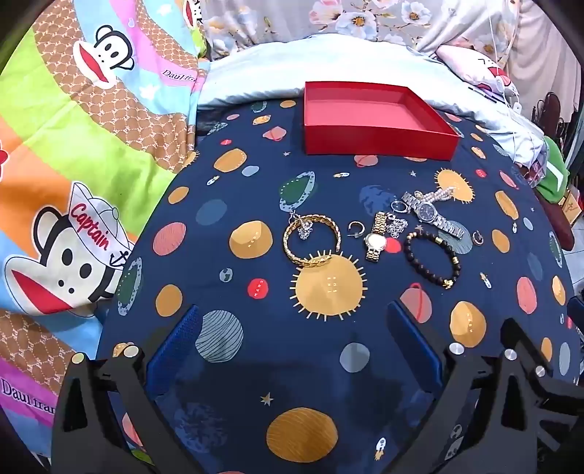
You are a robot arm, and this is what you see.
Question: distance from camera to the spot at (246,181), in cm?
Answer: 28.9

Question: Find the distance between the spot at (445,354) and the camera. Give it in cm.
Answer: 6.1

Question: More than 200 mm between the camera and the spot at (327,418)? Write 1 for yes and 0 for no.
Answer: 0

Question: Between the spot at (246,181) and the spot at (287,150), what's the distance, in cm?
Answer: 8.5

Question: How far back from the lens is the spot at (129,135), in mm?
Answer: 316

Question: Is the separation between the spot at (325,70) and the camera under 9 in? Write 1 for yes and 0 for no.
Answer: 0

